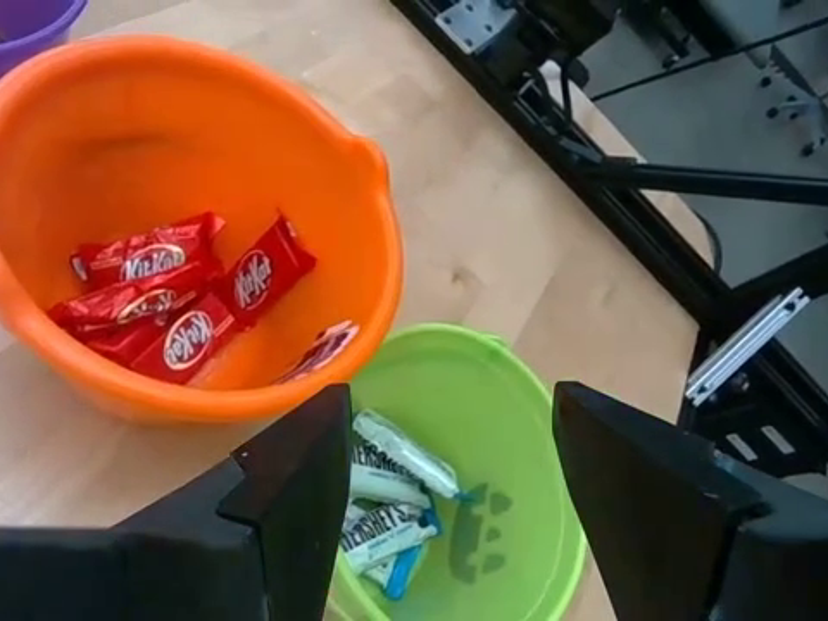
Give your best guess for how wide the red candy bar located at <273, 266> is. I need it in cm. It measures about 3.1 centimeters.
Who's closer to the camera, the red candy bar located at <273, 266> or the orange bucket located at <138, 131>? The orange bucket is in front.
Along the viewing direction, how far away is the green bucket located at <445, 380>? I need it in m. 0.316 meters from the camera.
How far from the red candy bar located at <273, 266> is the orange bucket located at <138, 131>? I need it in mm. Roughly 93 millimeters in a straight line.
